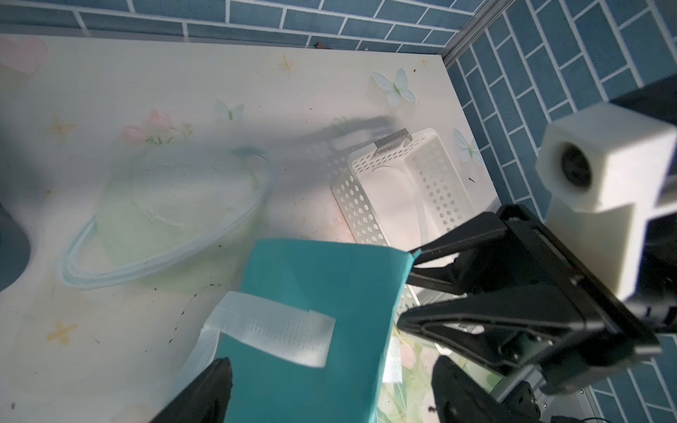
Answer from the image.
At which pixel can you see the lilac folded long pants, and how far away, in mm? not in frame
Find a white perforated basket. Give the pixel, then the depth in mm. (396, 191), 465 mm
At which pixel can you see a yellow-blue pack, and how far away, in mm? can't see any yellow-blue pack
